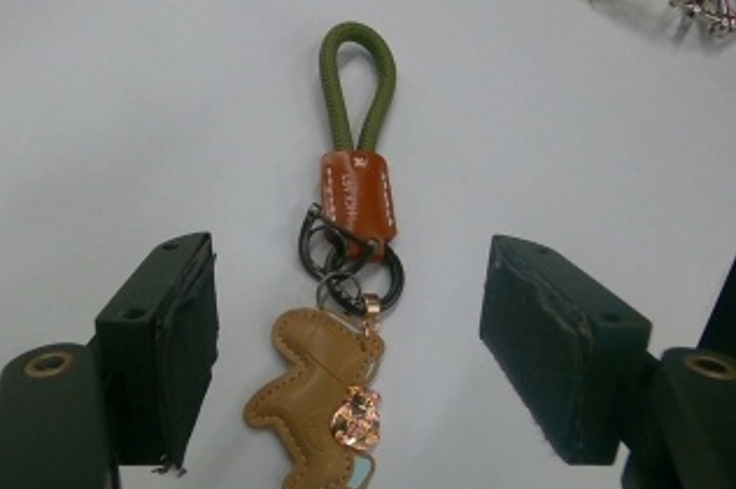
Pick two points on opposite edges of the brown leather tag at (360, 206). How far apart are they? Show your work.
Real span ≈ 2.5 cm
Opposite edges: (322, 206), (392, 206)
Span in pixels = 392 − 322 = 70 px
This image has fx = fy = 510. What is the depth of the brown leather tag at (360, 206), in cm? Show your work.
Depth = focal length × real span / span in pixels = 510 × 2.5 / 70 = 18.2 cm
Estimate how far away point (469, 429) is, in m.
0.162
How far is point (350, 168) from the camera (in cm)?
17.9
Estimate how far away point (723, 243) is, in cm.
20.6
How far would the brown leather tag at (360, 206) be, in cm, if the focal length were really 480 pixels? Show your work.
Depth = focal length × real span / span in pixels = 480 × 2.5 / 70 = 17.1 cm
